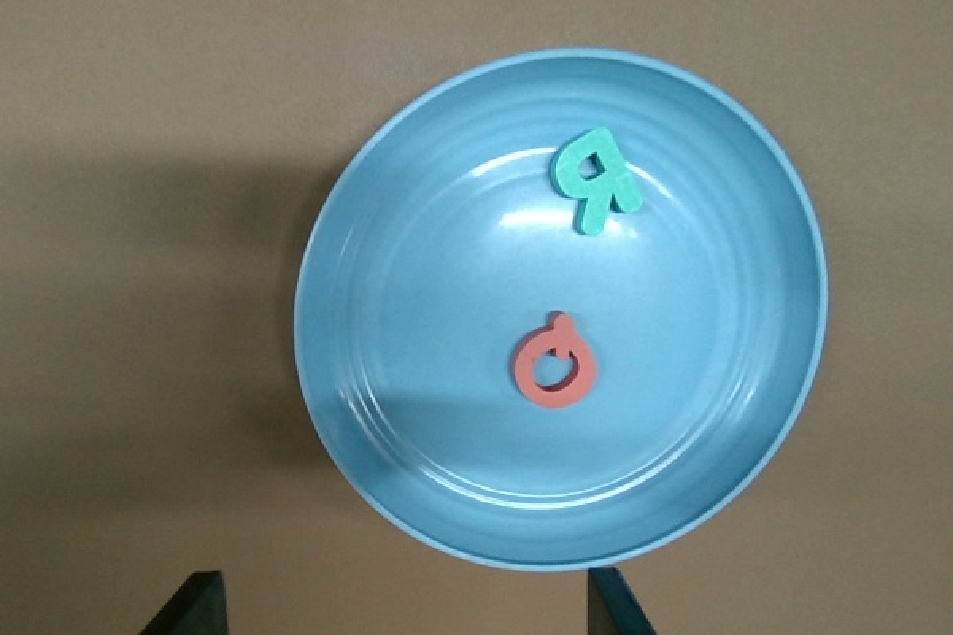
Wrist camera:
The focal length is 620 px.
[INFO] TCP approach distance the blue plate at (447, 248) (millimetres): 82
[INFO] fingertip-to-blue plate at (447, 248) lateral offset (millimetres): right 11
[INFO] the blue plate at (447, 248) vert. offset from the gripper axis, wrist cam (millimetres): up 91
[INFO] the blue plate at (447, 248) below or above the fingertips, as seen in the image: above
